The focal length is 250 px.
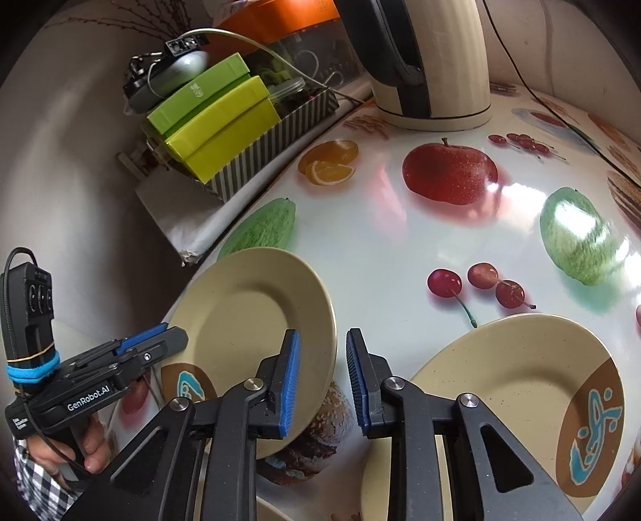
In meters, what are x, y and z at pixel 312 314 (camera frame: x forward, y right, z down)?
(0.134, -0.004, 0.023)

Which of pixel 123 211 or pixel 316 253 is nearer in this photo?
pixel 316 253

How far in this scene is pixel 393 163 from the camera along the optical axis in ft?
0.644

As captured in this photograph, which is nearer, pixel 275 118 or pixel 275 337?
pixel 275 337

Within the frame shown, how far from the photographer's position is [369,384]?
0.254ft

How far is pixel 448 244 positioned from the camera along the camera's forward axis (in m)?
0.141

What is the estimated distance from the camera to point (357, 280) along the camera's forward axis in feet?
0.507

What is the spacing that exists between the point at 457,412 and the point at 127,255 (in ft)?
3.430

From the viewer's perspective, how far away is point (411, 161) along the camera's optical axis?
189 millimetres

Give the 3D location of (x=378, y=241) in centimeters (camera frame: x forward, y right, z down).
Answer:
(16.3, 4.0, -2.1)

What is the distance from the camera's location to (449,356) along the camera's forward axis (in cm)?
9.5

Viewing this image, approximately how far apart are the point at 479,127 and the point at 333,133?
169 millimetres

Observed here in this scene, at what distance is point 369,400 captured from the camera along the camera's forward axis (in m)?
0.071

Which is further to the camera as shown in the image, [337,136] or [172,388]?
[337,136]

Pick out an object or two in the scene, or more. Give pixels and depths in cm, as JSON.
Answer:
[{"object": "fruit-printed tablecloth", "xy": [381, 247], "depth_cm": 15.9}]

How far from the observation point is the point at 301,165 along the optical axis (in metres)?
0.245

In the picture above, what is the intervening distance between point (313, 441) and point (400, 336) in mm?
77

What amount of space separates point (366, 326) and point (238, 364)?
3.46 inches
